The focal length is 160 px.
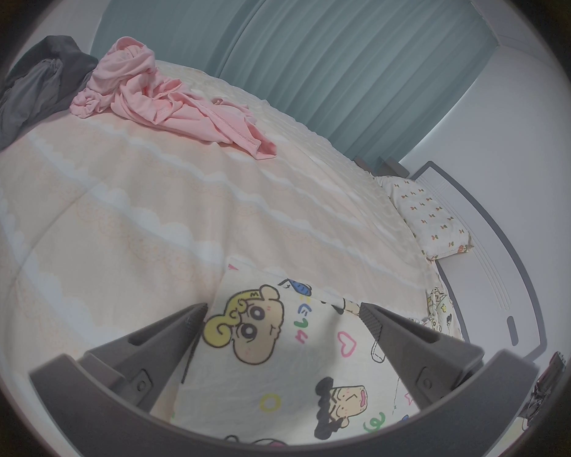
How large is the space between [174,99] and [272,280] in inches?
10.93

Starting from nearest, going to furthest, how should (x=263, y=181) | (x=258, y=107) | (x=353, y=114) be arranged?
(x=263, y=181)
(x=258, y=107)
(x=353, y=114)

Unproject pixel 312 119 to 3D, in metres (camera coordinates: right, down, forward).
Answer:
(0.210, -0.834, 1.060)

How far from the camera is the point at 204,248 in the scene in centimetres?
10.0

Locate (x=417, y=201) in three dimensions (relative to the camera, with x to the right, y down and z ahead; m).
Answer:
(0.804, -0.167, 0.786)

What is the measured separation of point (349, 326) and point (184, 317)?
0.123 m

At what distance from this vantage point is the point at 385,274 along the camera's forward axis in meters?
0.228

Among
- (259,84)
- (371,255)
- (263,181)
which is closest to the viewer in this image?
(263,181)

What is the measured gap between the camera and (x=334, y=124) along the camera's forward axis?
3.572ft

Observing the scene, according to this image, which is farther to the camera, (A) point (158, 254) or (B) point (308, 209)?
(B) point (308, 209)

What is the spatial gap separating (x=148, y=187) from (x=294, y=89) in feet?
4.092

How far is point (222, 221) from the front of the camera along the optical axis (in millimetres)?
123

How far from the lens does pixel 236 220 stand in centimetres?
13.2

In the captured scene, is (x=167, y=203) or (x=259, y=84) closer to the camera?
(x=167, y=203)

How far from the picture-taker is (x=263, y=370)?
66mm

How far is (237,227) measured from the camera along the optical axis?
12.7 cm

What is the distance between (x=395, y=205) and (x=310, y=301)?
37.46 inches

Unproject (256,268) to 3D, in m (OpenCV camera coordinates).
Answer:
(-0.020, 0.028, 0.108)

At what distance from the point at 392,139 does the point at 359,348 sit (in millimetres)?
1667

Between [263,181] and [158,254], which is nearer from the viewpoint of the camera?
[158,254]

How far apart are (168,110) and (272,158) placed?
0.176 m

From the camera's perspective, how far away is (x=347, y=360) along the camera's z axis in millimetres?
94

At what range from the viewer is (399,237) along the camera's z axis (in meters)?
0.451
